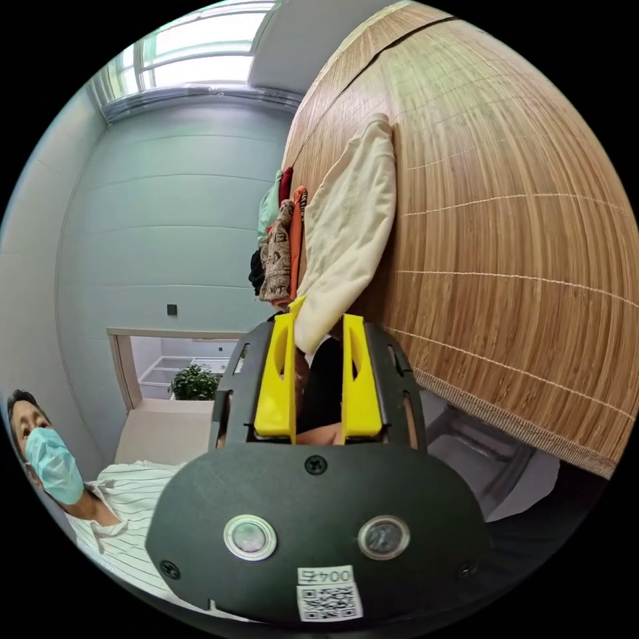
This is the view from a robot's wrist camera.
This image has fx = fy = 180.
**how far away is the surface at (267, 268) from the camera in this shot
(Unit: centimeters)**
~64.5 cm

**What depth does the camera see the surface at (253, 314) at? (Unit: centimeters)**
~168.6 cm

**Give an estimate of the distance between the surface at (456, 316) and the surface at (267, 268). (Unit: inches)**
~24.7 in

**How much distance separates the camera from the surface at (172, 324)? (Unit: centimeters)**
~138.7 cm

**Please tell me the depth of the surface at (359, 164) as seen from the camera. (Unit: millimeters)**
~233 mm

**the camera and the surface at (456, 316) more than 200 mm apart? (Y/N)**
N

